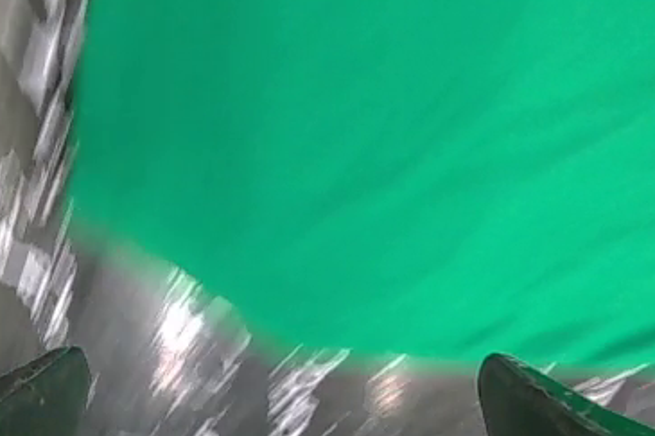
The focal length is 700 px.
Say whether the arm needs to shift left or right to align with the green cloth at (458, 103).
right
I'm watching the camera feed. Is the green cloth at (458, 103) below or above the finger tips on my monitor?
above
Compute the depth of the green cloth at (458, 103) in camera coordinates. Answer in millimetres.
266
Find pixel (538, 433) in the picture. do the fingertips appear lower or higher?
higher
